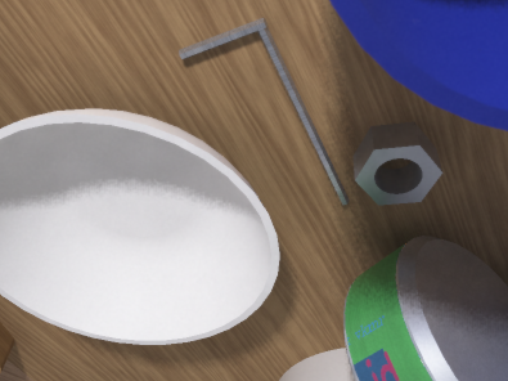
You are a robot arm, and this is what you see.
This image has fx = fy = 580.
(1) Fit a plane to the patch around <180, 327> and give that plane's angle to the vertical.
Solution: 24 degrees
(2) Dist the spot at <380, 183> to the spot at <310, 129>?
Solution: 0.032m
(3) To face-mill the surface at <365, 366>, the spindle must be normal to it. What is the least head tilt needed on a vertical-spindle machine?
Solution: 66 degrees
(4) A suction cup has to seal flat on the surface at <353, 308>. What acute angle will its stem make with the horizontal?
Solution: 6 degrees
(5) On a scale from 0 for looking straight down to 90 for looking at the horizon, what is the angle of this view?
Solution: 43 degrees
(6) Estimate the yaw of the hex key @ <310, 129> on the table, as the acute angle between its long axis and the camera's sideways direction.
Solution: 65 degrees
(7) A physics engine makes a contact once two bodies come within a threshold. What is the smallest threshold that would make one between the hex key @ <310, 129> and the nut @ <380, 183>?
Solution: 0.008m
